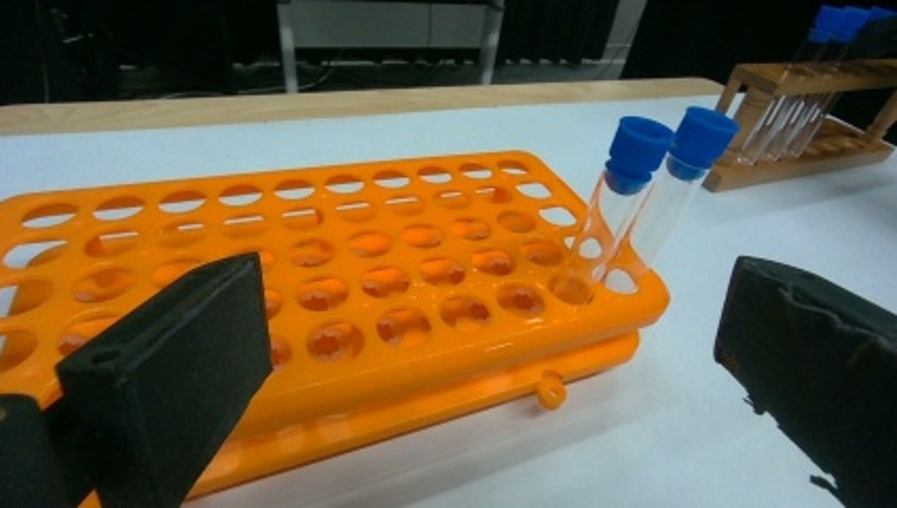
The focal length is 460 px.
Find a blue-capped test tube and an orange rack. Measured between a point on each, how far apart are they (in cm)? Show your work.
Blue-capped test tube: pixel (644, 138), depth ≈ 12.8 cm
Orange rack: pixel (409, 248), depth ≈ 18.3 cm
Difference across the image ≈ 7.7 cm
Depth difference = 18.3 − 12.8 = 5.5 cm
Straight-line distance = √(difference across the image² + depth difference²) = √(7.7² + 5.5²) = 9.5 cm
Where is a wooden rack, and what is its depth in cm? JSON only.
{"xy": [845, 147], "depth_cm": 42.0}
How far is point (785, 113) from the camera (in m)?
0.349
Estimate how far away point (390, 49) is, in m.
2.082
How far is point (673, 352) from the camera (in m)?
0.224
